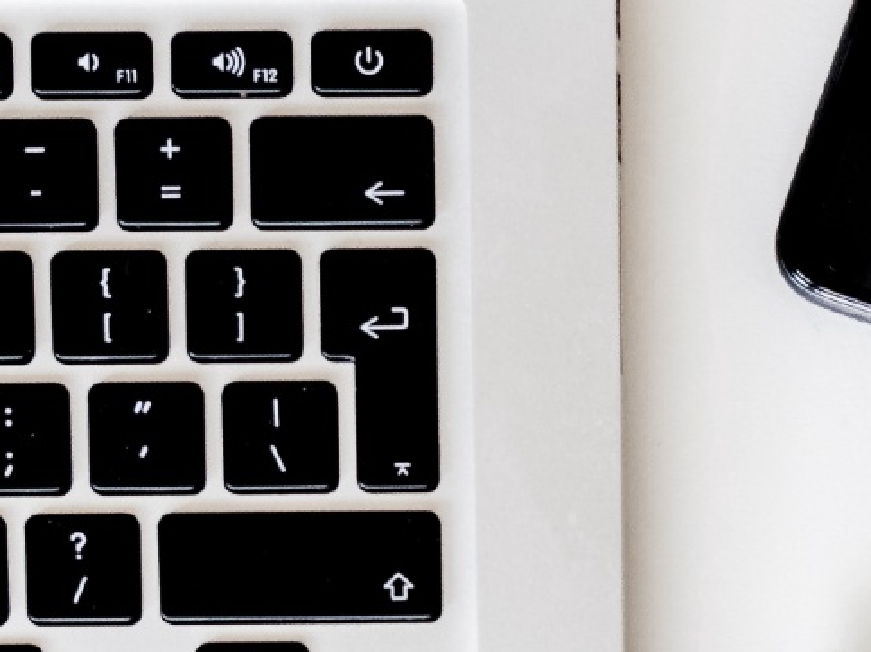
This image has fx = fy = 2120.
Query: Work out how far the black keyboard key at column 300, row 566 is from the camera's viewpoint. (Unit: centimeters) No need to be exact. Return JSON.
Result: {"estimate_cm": 30}
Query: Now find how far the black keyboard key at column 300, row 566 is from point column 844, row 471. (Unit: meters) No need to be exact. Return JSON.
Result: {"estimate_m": 0.08}
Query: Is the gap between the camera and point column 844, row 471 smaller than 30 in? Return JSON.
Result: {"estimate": true}
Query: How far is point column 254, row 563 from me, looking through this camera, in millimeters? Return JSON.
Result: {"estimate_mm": 295}
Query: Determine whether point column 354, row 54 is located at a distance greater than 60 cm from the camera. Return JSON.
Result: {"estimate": false}
